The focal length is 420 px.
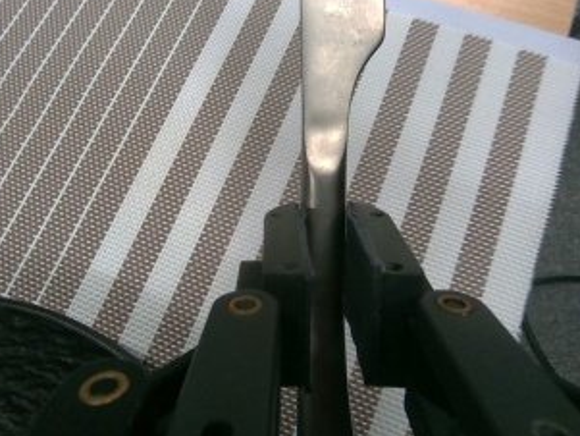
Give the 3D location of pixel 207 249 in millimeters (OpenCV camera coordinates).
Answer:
(-31, 12, 155)

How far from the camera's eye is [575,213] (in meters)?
0.855

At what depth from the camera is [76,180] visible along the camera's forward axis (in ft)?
0.536

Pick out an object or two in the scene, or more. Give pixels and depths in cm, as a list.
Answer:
- metal strip (340, 70): 9.6 cm
- striped placemat (72, 128): 16.9 cm

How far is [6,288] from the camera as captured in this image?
0.153m

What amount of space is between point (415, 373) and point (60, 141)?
160 millimetres

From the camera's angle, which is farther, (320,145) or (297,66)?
(297,66)

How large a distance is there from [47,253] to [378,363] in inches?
5.29

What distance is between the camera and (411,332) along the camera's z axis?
74mm

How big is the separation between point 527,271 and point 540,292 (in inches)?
30.92

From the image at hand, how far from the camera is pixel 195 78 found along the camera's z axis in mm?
174

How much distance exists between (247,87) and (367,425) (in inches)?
5.26

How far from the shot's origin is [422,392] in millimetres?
71

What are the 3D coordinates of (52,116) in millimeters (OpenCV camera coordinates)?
(-98, -42, 171)

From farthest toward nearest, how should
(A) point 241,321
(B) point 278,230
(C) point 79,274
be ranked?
(C) point 79,274, (B) point 278,230, (A) point 241,321

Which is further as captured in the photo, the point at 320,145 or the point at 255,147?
the point at 255,147

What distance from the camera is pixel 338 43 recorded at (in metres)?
0.096

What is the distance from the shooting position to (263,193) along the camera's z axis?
160 mm
